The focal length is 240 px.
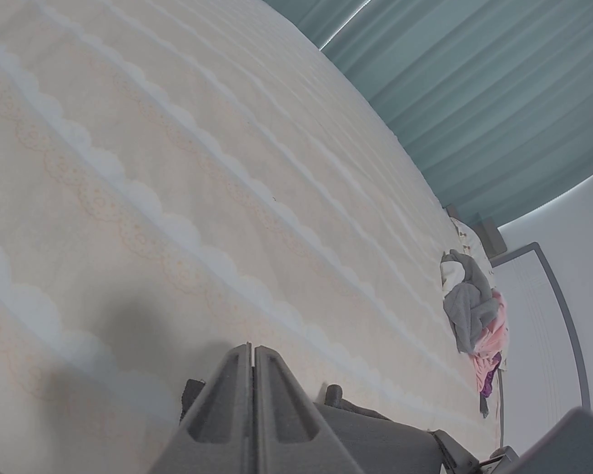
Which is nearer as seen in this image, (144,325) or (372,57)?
(144,325)

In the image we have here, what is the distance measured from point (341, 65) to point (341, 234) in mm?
1376

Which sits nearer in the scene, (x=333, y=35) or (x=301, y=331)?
(x=301, y=331)

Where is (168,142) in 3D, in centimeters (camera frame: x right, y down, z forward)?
(-8.5, -6.5, 13.8)

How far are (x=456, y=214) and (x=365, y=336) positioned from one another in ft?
5.988

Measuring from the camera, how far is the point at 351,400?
16.4 cm

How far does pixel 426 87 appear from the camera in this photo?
3.760 ft

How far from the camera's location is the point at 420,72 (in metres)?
1.101

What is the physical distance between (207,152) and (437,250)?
2.065ft

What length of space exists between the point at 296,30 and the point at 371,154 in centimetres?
77.7

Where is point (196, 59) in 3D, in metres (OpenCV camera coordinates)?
(-0.102, -0.195, 0.202)

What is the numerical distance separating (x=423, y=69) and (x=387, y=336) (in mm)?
1472

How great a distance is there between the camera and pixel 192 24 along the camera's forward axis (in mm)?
236

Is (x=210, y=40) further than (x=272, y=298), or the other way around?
(x=210, y=40)

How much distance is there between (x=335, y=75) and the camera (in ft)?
2.485

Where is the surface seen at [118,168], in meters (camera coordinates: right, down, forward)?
(-0.098, -0.039, 0.105)

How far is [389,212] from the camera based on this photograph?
406mm

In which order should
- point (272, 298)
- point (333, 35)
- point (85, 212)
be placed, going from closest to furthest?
point (85, 212)
point (272, 298)
point (333, 35)

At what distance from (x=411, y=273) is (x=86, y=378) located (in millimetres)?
404

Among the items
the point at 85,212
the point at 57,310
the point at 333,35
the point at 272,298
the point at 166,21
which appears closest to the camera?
the point at 57,310

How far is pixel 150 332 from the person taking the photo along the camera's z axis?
3.53 inches

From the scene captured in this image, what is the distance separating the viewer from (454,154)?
1349mm

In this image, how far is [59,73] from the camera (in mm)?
88
